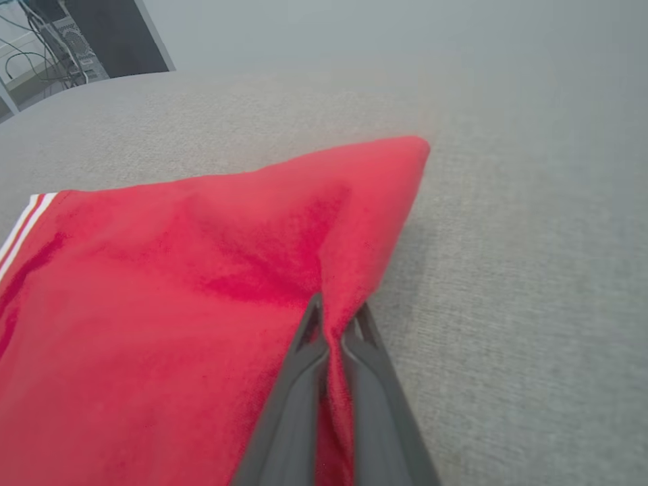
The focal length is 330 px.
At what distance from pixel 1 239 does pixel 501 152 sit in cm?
33.2

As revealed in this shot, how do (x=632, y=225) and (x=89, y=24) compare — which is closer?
(x=632, y=225)

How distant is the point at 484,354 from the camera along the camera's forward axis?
0.114 m

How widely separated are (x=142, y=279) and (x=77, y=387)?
0.169ft

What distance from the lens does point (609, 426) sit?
93 millimetres

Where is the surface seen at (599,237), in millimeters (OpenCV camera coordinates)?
(114, -2, 134)

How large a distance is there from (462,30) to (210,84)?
0.425 metres

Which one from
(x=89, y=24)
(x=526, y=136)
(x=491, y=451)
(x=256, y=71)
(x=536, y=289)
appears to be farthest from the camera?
(x=89, y=24)

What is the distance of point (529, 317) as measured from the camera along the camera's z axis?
11.9cm

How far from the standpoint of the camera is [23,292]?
0.170 meters

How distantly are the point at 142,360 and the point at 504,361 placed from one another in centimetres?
13.4

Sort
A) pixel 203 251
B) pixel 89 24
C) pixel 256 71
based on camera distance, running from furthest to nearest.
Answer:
pixel 89 24 → pixel 256 71 → pixel 203 251

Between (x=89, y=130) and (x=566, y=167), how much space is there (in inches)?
16.29

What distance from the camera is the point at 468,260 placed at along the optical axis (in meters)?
0.139

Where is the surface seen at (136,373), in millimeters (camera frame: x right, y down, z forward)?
(-71, 50, 123)

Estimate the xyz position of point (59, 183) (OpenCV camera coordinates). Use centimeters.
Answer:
(-21.5, -4.8, 27.4)

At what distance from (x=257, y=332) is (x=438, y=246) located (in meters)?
0.086

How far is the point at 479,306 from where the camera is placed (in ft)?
0.412

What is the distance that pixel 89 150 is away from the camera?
308 millimetres

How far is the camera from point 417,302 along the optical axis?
132 millimetres

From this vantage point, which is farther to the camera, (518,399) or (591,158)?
(591,158)

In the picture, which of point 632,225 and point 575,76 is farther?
point 575,76

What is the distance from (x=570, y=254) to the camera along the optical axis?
13.2cm
